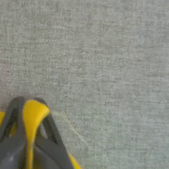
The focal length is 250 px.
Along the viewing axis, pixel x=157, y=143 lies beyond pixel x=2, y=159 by 2.0 inches.
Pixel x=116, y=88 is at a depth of 4.4 inches.
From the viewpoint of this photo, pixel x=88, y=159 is 4.2 inches away.
